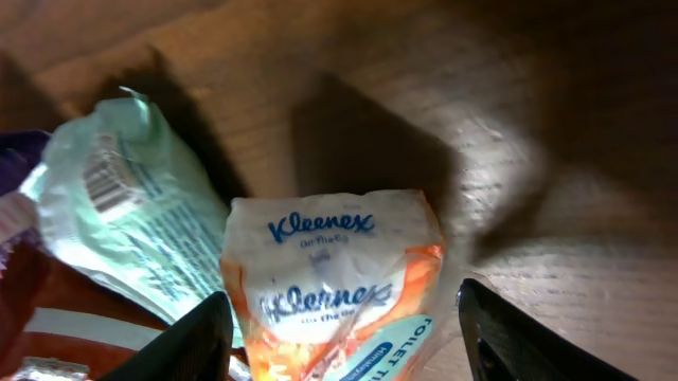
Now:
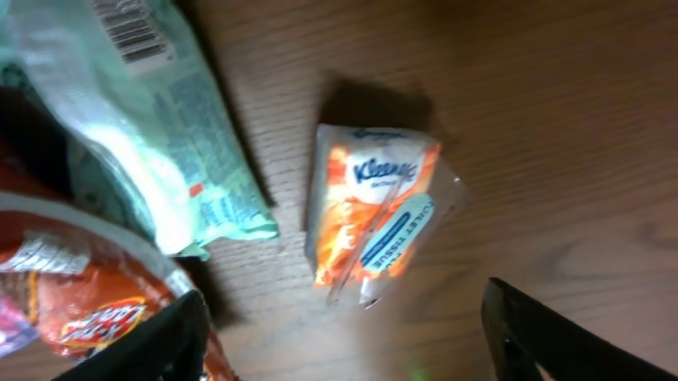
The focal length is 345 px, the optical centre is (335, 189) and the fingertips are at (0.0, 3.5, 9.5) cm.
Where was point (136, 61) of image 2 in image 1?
[106, 210]
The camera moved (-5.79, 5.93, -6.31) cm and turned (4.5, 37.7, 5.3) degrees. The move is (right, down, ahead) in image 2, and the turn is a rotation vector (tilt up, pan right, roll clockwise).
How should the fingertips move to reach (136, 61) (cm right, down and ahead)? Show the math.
In image 1: (106, 210)
Lens distortion: small
Corrected for the turn = (106, 210) rotated by (-4.5, -37.7, -5.3) degrees = (-688, 374)
Shift in x = -688 − 136 = -824 px
Pixels from centre = -688 − 335 = -1023 px
Depth = (focal length × move right − pixels from centre × move ahead) ÷ shift = (345 × (-5.79) − (-1023) × (-6.31)) ÷ (-824) = (-1997.55 − 6455.13) ÷ (-824) = -8452.68 ÷ (-824) = 10.3 cm
Right of the camera = (x − centre x) × depth ÷ focal length = (136 − 335) × 10.3 ÷ 345 = -5.9 cm
Down from the camera = (y − centre y) × depth ÷ focal length = (61 − 189) × 10.3 ÷ 345 = -3.8 cm
Offset = (right, down, depth) − fingertips = (-5.9, -3.8, 10.3) − (0.0, 3.5, 9.5) = (-5.9, -7.3, 0.8) cm
Between the fingers? no
